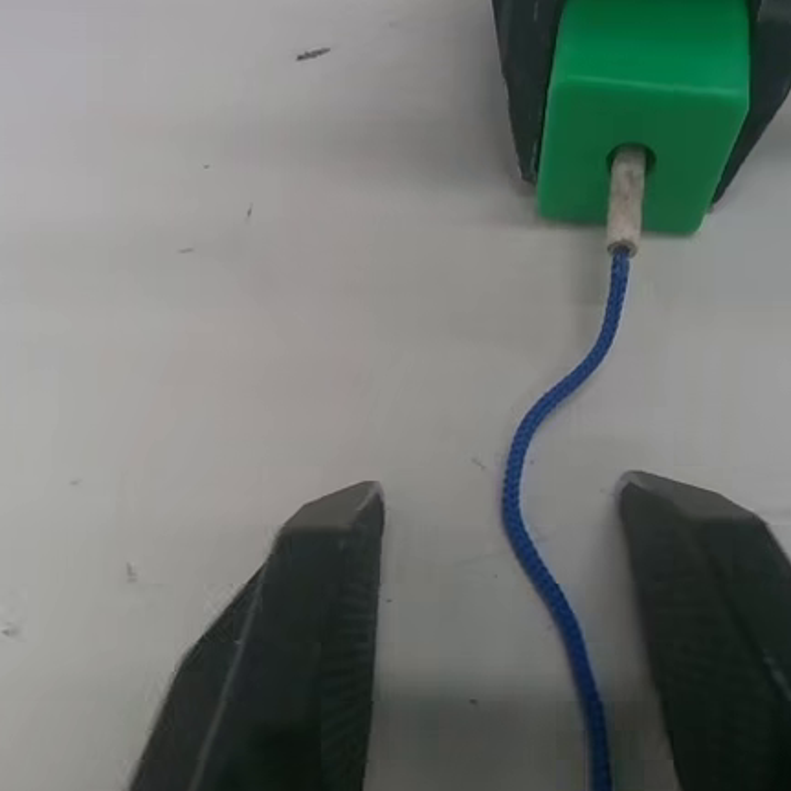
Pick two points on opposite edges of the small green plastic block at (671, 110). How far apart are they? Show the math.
Physical size ≈ 2.7 cm
Opposite edges: (547, 96), (742, 119)
Apparent size = sqrt((742 - 547)^2 + (119 - 96)^2) = 196 px
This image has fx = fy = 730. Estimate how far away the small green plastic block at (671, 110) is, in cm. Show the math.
Distance = focal length * physical size / apparent size = 730 * 2.7 / 196 = 10.1 cm
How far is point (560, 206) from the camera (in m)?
0.119
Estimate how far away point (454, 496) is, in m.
0.101
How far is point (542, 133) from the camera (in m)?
0.116
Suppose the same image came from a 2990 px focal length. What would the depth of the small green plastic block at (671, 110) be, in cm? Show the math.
Distance = focal length * physical size / apparent size = 2990 * 2.7 / 196 = 41.2 cm
